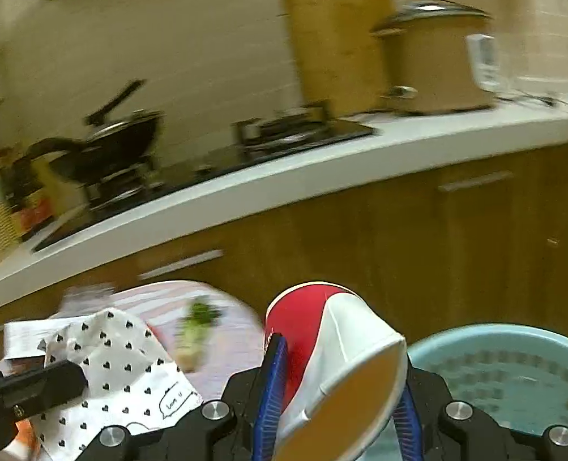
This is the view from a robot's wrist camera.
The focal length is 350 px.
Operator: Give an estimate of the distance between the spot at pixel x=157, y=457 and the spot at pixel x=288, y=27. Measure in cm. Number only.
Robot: 107.4
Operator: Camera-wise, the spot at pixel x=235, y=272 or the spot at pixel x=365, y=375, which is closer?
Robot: spot at pixel x=365, y=375
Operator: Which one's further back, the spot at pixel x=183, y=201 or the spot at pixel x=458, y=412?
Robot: spot at pixel x=183, y=201
